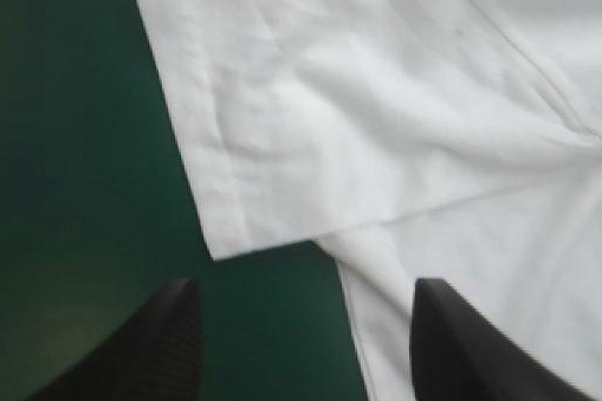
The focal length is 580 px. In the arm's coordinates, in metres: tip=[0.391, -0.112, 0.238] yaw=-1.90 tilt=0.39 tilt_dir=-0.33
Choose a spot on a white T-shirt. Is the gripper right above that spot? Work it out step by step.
White T-shirt: at (445, 95)
Where the gripper would land: (308, 241)
Error right in the picture ≈ 0.067 m
Error up in the picture ≈ 0.067 m
Picture right, in the arm's axes = (cos(yaw), sin(yaw)) = (cos(-1.90), sin(-1.90)) = (-0.323, -0.946)
Picture up, in the arm's axes = (-sin(yaw), cos(yaw)) = (0.946, -0.323)
Move = error right × picture right + error up × picture up = 0.067 × (-0.323, -0.946) + 0.067 × (0.946, -0.323) = (0.042, -0.085) m
Goal = tip + move = (0.391, -0.112) + (0.042, -0.085) = (0.433, -0.197) m
Distance to move = √(0.042² + (-0.085)²) = 0.095 m
Lined up (within 0.02 m)? 0.095 ≥ 0.02, so no
